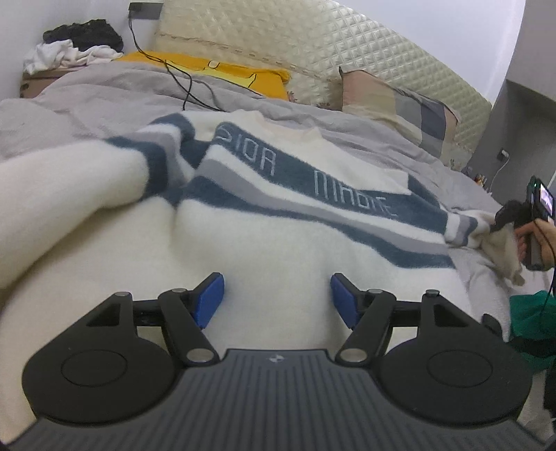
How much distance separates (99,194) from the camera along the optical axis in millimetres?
153

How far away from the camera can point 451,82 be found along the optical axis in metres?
0.946

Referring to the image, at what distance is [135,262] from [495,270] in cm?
60.6

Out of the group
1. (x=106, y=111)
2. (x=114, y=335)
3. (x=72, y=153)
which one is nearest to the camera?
(x=114, y=335)

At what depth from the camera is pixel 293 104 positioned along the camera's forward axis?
0.676 metres

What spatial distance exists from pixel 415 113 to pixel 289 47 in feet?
1.982

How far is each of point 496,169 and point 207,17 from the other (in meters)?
1.920

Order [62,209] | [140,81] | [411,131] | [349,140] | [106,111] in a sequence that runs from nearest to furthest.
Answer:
[62,209] < [106,111] < [140,81] < [349,140] < [411,131]

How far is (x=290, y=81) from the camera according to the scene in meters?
0.958

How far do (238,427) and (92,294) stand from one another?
15.7 centimetres

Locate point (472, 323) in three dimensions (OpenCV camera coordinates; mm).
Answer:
(65, 35, 62)

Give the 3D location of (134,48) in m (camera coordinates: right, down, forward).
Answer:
(-0.640, -0.766, 0.846)

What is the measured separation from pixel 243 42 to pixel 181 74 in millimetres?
432

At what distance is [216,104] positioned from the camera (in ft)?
1.864

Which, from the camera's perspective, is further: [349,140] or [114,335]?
[349,140]

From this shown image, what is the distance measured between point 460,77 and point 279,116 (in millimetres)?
1110

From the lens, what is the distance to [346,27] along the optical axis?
84.1 centimetres

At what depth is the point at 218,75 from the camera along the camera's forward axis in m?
0.678

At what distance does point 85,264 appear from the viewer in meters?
0.149

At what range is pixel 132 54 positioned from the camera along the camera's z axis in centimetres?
65.9

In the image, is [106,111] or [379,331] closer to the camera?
[379,331]

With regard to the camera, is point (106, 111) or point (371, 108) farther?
point (371, 108)

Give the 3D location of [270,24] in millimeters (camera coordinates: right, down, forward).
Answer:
(-24, -771, 812)
